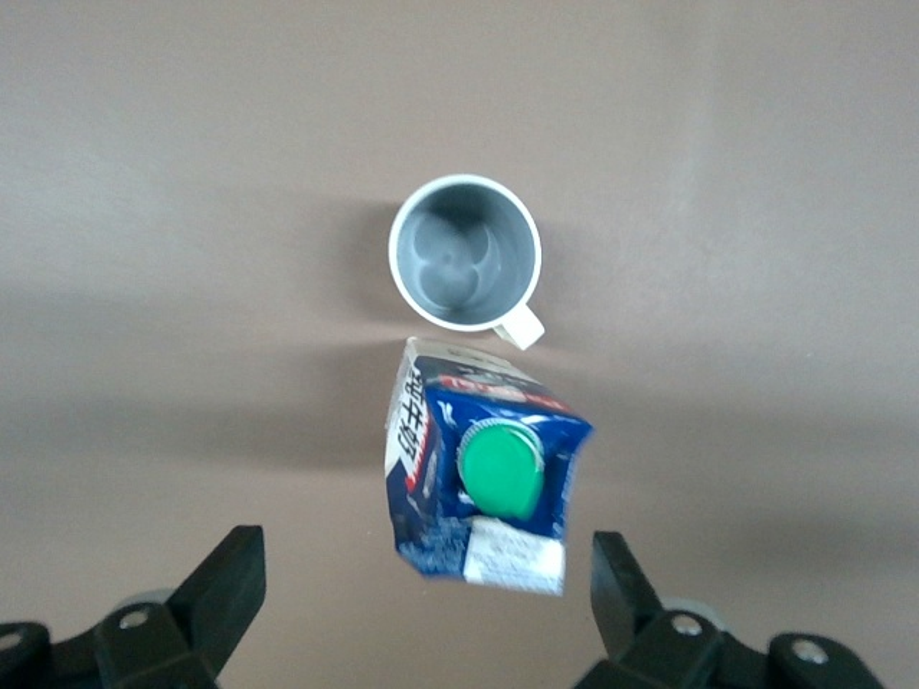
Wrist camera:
Side offset from my fingertips to the cup at column 464, row 237, in cm? 1.0 to the right
Is it an upward or downward move in the gripper's image to point at the cup at column 464, row 237? up
The cup at column 464, row 237 is how far from the camera, in cm? Leave out the unit. 39.4
